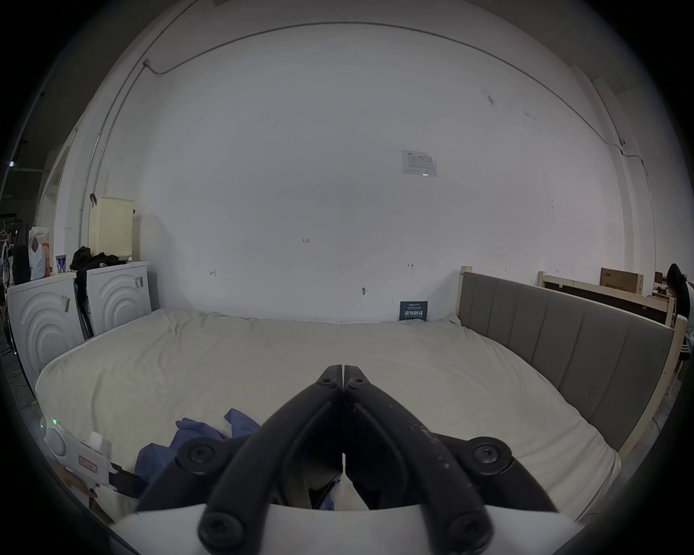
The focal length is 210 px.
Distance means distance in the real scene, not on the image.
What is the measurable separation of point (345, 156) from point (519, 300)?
1.162 metres

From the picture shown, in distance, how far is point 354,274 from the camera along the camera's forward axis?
3.883 feet

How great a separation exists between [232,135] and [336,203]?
915 millimetres

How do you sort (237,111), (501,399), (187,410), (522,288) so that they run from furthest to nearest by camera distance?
1. (237,111)
2. (522,288)
3. (501,399)
4. (187,410)

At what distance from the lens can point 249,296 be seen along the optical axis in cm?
119.1

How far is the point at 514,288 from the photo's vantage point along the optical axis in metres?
0.648

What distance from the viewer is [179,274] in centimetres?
117.7

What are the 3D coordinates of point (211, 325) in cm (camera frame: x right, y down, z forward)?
(-72.8, 25.7, 93.1)

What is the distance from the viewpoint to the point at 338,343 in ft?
2.864

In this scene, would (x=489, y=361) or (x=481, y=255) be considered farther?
(x=481, y=255)

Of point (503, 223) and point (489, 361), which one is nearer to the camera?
point (489, 361)

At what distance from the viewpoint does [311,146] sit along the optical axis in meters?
1.084

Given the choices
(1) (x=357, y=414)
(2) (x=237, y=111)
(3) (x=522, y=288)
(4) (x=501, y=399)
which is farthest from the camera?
(2) (x=237, y=111)

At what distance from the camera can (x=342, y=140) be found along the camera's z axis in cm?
108.1

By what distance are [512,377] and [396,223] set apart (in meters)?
0.963

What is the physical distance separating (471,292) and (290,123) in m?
1.493

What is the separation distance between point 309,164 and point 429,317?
3.916 feet

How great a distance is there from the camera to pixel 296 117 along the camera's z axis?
1048mm

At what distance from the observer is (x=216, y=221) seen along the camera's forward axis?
1.135 m

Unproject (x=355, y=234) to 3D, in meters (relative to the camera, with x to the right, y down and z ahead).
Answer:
(0.049, -0.243, 1.158)

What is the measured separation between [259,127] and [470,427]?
1764 mm

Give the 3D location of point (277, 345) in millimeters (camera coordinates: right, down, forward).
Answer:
(-293, 287, 813)
